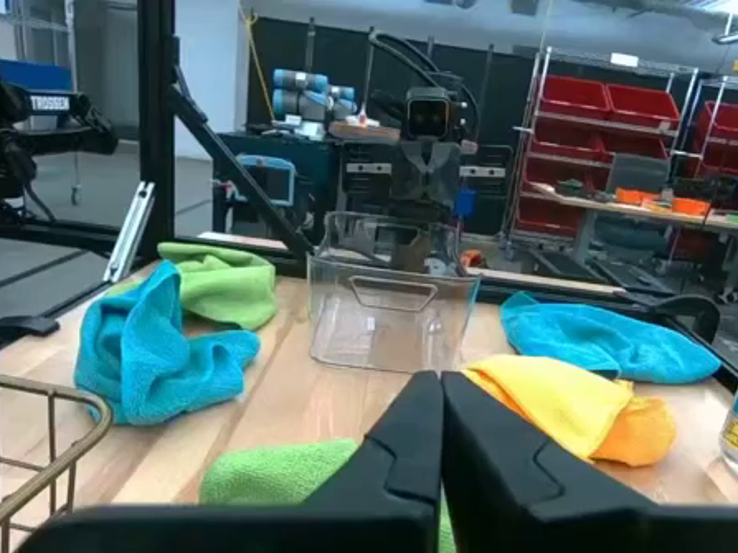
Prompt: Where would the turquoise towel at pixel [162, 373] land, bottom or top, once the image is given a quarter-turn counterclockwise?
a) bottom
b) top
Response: a

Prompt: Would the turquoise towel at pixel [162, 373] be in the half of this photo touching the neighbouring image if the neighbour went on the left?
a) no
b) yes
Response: b

